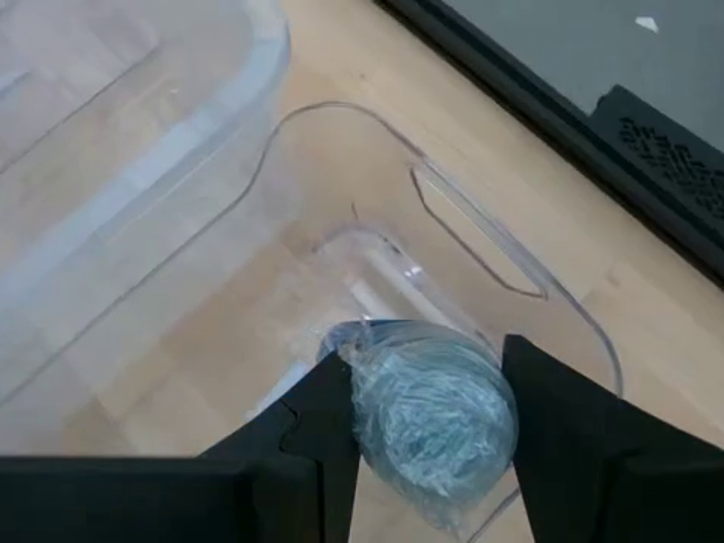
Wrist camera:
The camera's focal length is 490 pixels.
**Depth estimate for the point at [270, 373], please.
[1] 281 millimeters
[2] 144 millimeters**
[1] 281 millimeters

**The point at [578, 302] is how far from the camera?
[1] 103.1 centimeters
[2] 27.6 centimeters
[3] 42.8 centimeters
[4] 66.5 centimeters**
[2] 27.6 centimeters

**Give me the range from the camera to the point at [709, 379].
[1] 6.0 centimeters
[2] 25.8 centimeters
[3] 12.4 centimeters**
[2] 25.8 centimeters

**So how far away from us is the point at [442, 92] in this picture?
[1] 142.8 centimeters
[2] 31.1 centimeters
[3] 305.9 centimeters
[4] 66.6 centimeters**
[2] 31.1 centimeters

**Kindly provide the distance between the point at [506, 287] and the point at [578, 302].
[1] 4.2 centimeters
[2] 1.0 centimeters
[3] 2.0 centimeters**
[1] 4.2 centimeters

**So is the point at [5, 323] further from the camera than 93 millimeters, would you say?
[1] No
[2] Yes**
[2] Yes

